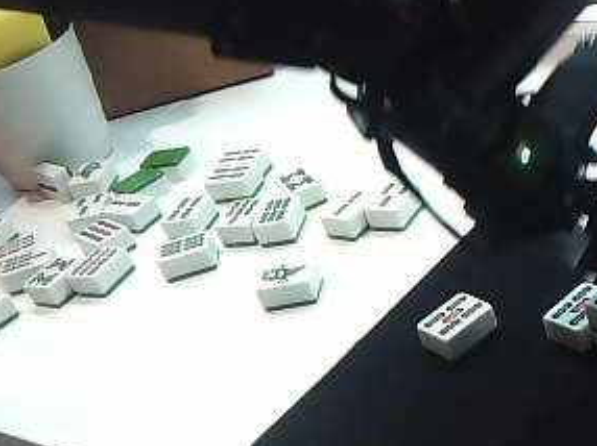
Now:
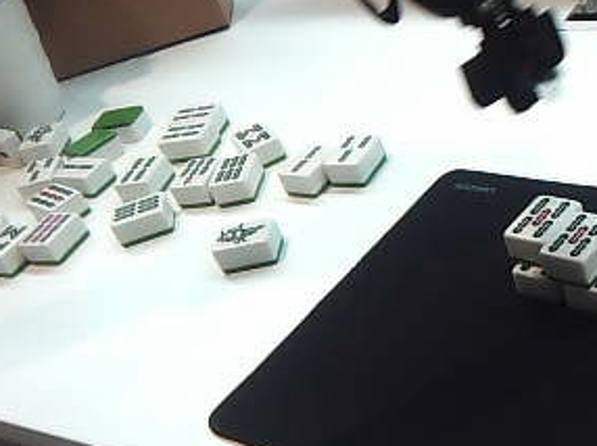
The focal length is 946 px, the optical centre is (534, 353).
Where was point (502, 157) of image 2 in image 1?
hidden
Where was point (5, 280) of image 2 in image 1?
[51, 310]
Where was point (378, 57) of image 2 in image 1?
hidden
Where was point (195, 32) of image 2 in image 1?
[241, 77]
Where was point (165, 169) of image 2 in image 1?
[211, 209]
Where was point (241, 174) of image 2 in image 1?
[284, 215]
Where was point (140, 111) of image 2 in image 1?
[187, 152]
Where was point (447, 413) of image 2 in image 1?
out of view
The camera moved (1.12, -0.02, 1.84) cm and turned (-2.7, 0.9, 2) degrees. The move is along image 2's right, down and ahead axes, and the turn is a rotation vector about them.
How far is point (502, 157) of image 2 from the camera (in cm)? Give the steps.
Match in image 1: hidden, so can't triangulate
Depth ≈ 74.8 cm
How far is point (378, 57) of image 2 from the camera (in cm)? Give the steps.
Match in image 1: hidden, so can't triangulate
Depth ≈ 94.4 cm
